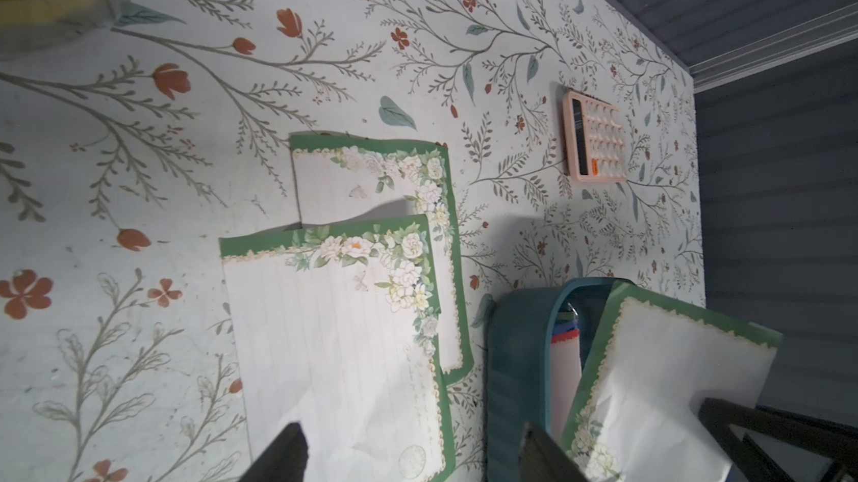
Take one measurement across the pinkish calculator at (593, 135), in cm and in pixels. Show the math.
Actual size ≈ 8.6 cm
Edges: (591, 97), (597, 181)
Size in the image = √((597 - 591)² + (181 - 97)²) = 84 px
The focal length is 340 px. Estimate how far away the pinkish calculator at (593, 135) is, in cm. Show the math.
Distance from the camera = focal length · actual size / size in the image = 340 · 8.6 / 84 = 34.8 cm
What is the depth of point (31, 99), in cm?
13.9
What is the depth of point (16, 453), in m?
0.131
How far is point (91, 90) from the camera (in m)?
0.149
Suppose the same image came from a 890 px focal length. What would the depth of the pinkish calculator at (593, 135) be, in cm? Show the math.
Distance from the camera = focal length · actual size / size in the image = 890 · 8.6 / 84 = 91.1 cm
